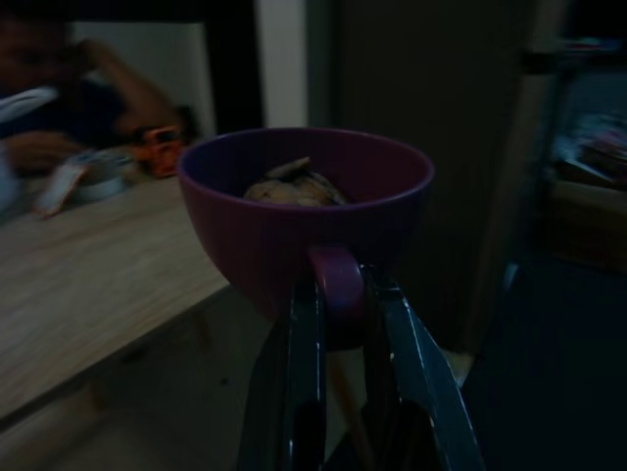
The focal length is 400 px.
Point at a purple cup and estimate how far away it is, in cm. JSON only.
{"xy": [265, 245], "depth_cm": 11.1}
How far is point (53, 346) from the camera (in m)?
0.376
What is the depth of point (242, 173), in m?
0.191
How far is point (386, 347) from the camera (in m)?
0.073
